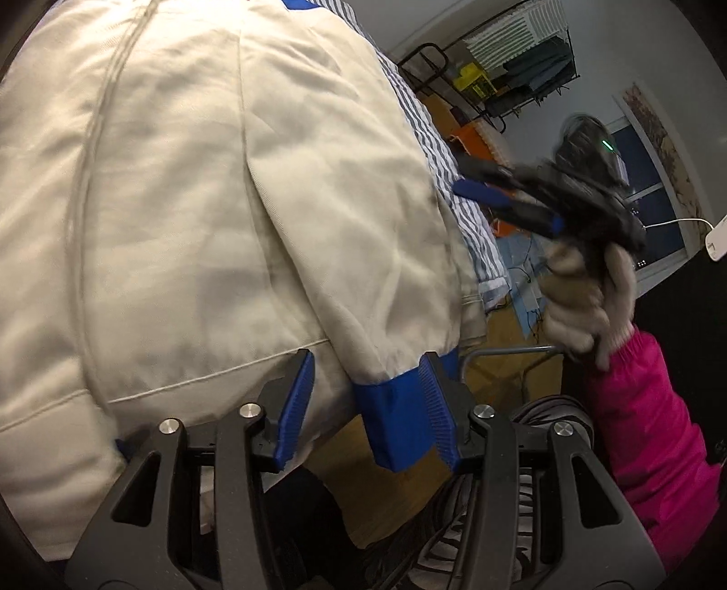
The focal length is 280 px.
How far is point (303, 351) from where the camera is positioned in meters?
0.117

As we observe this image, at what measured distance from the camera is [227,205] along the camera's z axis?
0.121 metres

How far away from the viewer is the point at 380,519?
0.509 meters

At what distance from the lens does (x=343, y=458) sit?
0.517 meters

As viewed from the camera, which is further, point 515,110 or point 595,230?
point 515,110

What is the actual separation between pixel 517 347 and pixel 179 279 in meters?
0.992

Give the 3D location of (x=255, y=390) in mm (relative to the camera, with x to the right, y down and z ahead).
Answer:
(-44, 42, 103)

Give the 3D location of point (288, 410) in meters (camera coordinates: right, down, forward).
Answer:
(-0.024, 0.039, 0.081)

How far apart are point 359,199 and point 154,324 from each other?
15.0 centimetres

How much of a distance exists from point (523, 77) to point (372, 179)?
2479mm

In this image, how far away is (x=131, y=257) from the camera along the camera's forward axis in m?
0.082

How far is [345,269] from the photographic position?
0.519ft

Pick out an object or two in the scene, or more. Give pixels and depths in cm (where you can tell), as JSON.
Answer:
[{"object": "pink sleeve", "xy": [654, 430]}, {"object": "cream jacket", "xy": [181, 204], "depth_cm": 10.4}, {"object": "clothes rack", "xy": [513, 68], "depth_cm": 155.7}]

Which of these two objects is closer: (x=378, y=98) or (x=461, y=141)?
(x=378, y=98)

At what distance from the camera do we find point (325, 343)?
13.5cm

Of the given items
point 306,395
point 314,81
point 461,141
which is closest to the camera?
point 306,395

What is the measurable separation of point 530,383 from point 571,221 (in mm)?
1423

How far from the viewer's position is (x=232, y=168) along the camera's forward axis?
12.9cm
